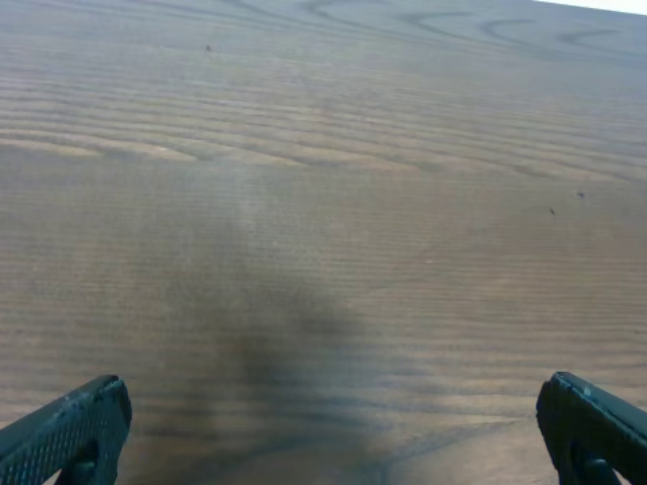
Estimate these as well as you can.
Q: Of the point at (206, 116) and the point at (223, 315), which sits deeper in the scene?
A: The point at (206, 116)
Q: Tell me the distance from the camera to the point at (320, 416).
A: 208 mm
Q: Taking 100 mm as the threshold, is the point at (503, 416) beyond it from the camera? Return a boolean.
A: True
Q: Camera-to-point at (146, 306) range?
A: 231 mm
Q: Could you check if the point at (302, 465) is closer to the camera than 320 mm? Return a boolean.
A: True
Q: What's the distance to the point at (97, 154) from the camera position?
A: 294 mm
